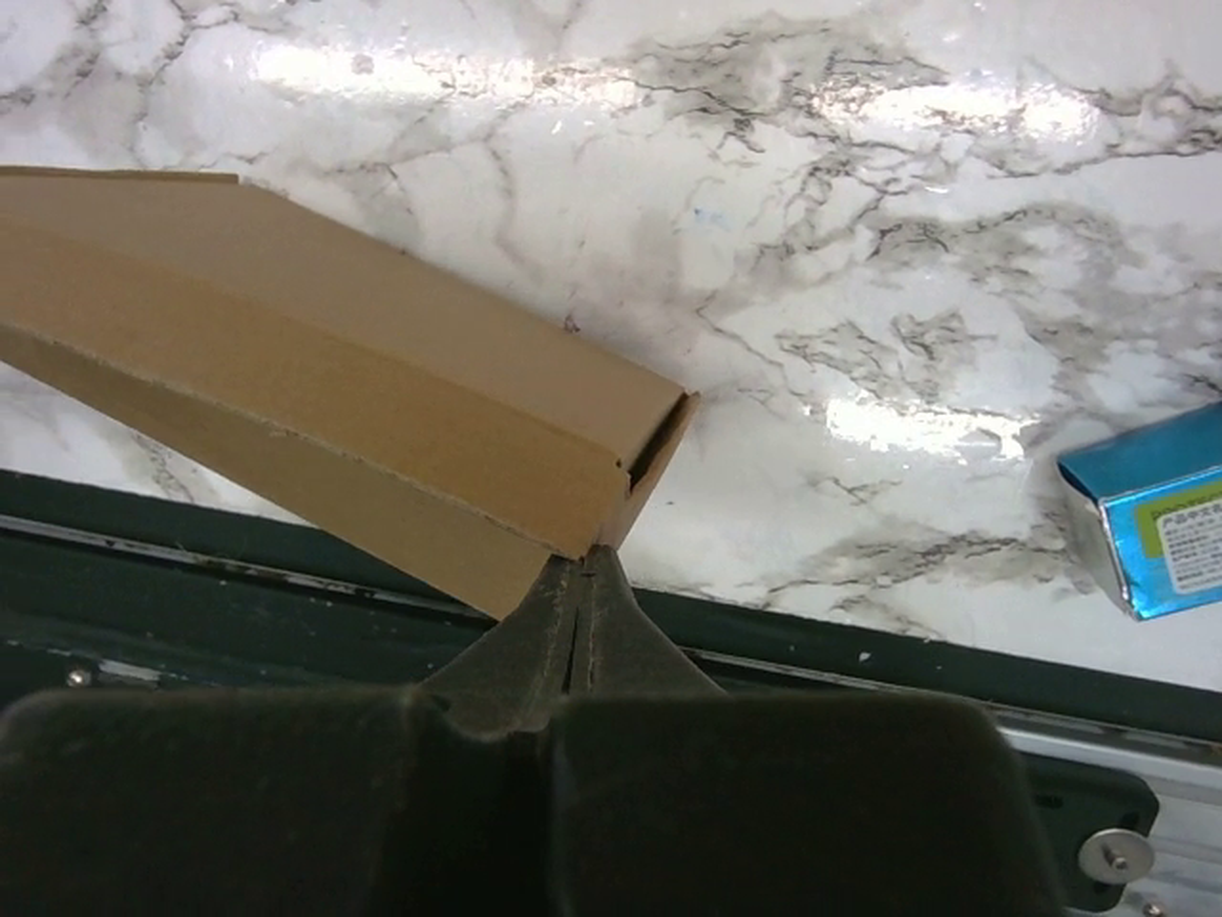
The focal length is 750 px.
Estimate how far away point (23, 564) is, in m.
0.385
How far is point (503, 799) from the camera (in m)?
0.050
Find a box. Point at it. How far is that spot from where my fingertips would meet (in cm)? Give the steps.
Where the fingertips would meet: pixel (585, 561), depth: about 14.9 cm
Box: pixel (1142, 488), depth: about 23.8 cm
Forward = object depth - fingertip depth = 23.8 - 14.9 = 8.9 cm
Right of the fingertips: about 17.5 cm
Down from the fingertips: about -1.1 cm
Distance = sqrt(forward^2 + right^2 + down^2) = sqrt(8.9^2 + 17.5^2 + (-1.1)^2) = 19.7 cm
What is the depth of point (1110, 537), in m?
0.245
